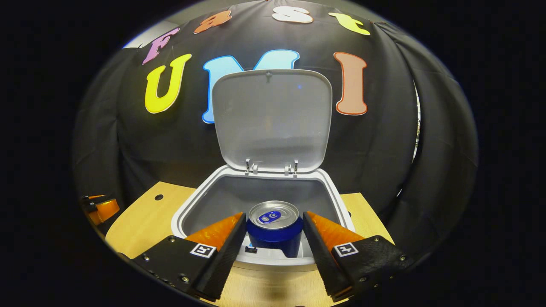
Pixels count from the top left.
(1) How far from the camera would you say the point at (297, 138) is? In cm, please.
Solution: Roughly 21.7 centimetres
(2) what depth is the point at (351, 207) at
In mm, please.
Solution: Roughly 468 millimetres
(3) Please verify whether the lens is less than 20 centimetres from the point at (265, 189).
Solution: No
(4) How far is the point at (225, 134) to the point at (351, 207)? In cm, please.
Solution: Roughly 55.3 centimetres
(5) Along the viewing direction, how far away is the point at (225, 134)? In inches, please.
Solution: Roughly 8.9 inches
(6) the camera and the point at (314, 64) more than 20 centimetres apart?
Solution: Yes
